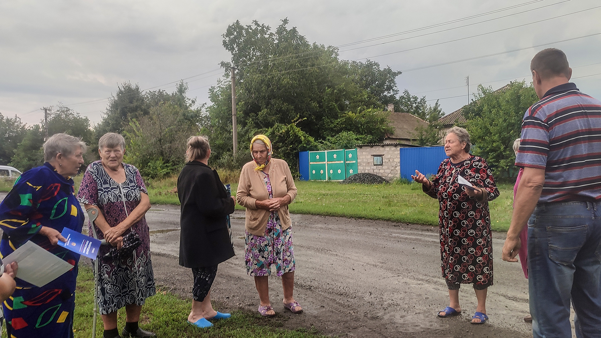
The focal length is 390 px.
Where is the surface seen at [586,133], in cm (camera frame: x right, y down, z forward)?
(185, -23, 253)

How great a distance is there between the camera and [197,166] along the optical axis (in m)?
4.08

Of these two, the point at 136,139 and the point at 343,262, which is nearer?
the point at 343,262

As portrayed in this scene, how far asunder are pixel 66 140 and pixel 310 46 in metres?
32.3

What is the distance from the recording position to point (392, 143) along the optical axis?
2391cm

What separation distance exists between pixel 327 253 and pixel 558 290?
4790mm

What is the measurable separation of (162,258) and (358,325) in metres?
4.40

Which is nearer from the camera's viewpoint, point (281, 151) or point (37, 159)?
point (281, 151)

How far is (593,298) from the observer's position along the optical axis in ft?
8.52

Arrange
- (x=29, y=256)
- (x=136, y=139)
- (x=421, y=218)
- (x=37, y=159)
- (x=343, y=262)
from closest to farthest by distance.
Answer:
(x=29, y=256) → (x=343, y=262) → (x=421, y=218) → (x=136, y=139) → (x=37, y=159)

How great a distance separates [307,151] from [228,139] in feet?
22.1

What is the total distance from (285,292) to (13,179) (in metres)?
33.2

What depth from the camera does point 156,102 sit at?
47562mm

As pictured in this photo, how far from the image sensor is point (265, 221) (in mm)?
4371

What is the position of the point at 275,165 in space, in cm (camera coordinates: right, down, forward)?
(-30, -4, 465)

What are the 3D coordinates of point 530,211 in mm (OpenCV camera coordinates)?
(1507, 277, 2557)

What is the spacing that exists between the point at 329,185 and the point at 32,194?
2024cm

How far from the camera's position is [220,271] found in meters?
6.15

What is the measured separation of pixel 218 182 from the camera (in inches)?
164

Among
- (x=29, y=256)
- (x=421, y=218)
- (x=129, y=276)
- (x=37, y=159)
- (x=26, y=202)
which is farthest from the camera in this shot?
(x=37, y=159)

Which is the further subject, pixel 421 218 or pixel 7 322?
pixel 421 218

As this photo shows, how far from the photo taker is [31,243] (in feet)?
7.72

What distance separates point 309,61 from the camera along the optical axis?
31.8 m
